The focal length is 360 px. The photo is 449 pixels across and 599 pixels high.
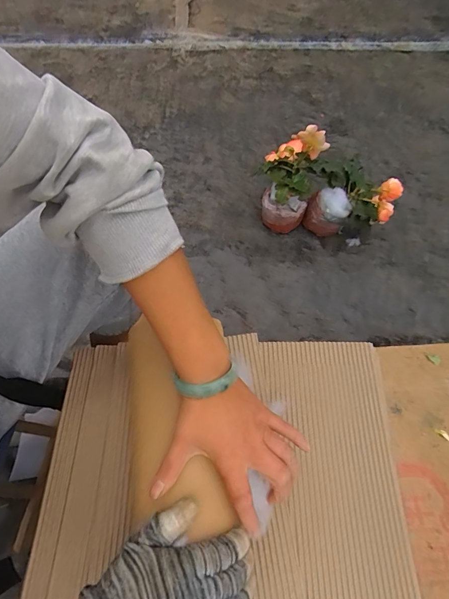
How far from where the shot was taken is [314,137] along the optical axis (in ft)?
2.435

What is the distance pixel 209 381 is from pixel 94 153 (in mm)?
194

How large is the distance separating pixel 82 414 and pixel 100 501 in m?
0.107

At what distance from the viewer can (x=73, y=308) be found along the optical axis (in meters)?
0.390

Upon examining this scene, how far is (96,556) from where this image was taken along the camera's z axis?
1.248 feet

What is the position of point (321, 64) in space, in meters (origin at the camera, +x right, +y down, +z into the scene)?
(0.325, -0.792, 1.201)

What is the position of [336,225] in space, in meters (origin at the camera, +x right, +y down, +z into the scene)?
(0.263, -0.173, 0.843)

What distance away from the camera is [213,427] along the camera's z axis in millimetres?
308

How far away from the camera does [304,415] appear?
0.444 meters

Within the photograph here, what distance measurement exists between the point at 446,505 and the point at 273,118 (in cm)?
102.4

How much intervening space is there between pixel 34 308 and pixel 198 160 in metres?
0.752

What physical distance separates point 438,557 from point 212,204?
0.802 m

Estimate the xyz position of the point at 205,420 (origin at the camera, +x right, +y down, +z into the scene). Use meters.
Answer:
(-0.017, 0.104, 0.309)

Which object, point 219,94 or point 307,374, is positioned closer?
point 307,374

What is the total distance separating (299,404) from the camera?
0.449 metres

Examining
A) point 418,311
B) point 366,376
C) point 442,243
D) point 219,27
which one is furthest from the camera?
point 219,27

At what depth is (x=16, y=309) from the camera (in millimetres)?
372

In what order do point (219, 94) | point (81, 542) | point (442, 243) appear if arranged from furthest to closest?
1. point (219, 94)
2. point (442, 243)
3. point (81, 542)

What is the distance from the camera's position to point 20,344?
1.257 ft

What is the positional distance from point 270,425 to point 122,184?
9.78 inches

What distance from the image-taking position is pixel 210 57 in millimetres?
1188

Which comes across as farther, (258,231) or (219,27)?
(219,27)
